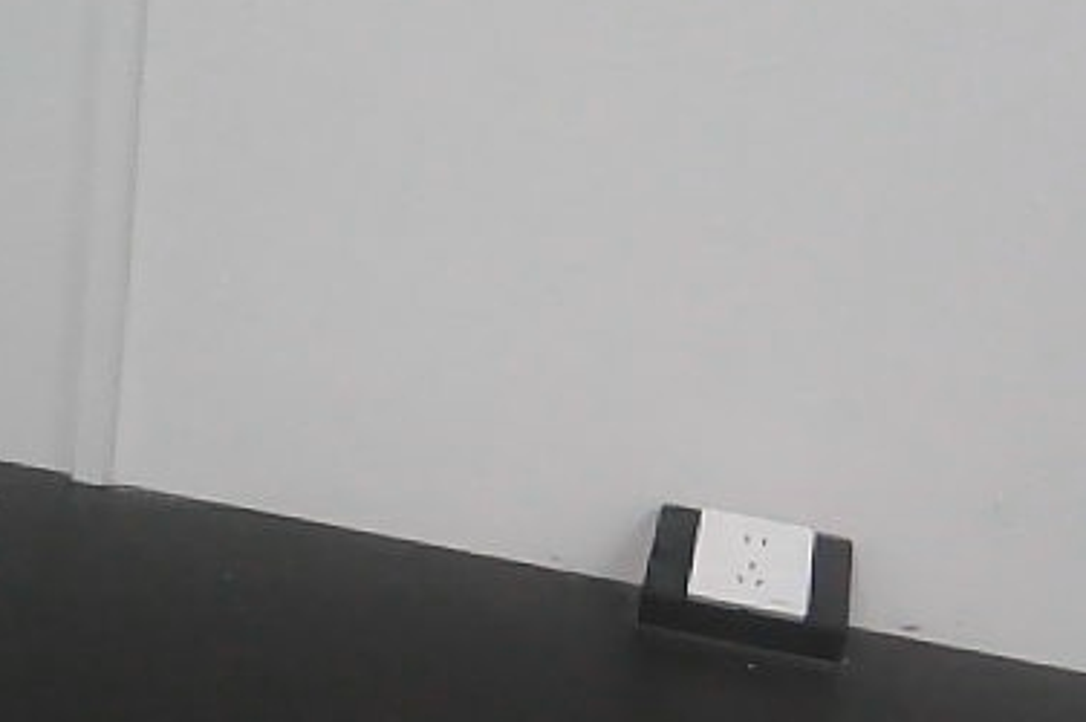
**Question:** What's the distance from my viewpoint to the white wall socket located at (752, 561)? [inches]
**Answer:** About 40.2 inches from the camera.

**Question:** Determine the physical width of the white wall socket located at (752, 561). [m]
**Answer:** Around 0.085 meters, I'd say.

